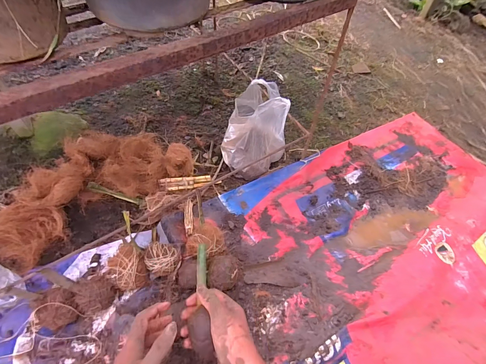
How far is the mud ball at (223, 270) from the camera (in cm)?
64.8
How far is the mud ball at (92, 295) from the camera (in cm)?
59.7
